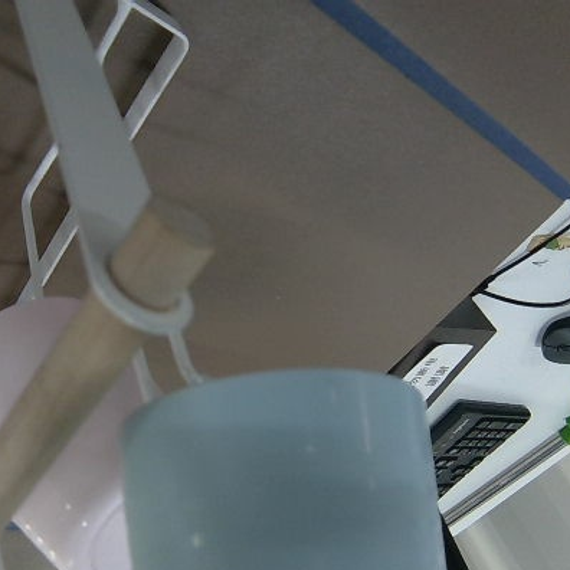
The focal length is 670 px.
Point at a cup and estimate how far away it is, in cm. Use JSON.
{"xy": [284, 511], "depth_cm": 11.7}
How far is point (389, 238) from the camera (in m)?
0.386
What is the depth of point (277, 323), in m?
0.409
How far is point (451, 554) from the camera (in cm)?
53.7
